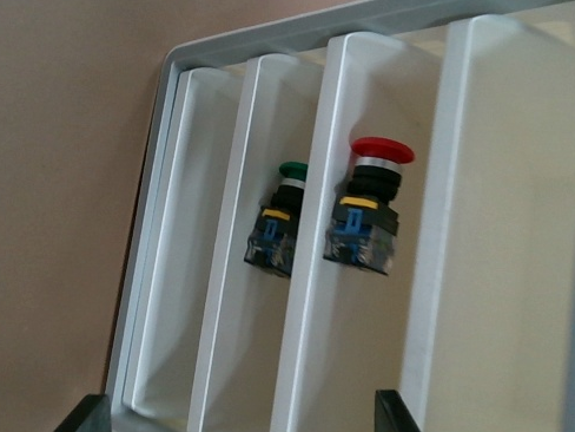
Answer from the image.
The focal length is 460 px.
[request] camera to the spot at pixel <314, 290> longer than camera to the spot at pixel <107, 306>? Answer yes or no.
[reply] no
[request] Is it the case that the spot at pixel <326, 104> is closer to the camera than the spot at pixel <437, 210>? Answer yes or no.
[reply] no
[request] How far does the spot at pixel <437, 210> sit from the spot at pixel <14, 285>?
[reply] Looks like 24.5 centimeters.
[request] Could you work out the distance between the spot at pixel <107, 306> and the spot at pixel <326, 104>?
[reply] Somewhere around 20.8 centimeters.
